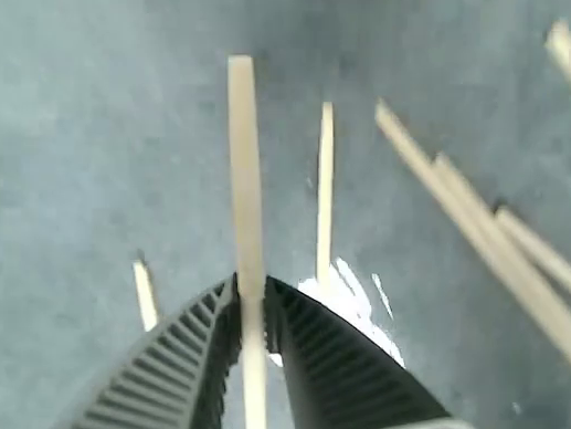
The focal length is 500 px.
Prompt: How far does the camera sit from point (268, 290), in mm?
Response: 128

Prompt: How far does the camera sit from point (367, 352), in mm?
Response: 100

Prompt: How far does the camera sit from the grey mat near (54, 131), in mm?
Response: 220

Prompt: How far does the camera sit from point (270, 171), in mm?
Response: 212

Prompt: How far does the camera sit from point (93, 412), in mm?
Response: 84

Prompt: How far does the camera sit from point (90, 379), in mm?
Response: 250

